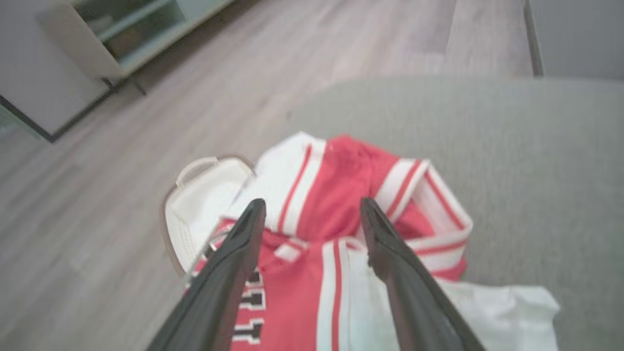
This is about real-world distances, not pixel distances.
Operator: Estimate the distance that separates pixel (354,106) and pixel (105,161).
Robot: 48.6 inches
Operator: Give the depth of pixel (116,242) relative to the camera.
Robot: 30.1 inches
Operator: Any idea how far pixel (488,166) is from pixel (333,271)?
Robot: 6.2 inches
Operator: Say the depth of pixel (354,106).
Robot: 11.1 inches
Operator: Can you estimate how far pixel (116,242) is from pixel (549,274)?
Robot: 40.0 inches
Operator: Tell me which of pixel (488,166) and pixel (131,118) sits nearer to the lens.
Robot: pixel (488,166)
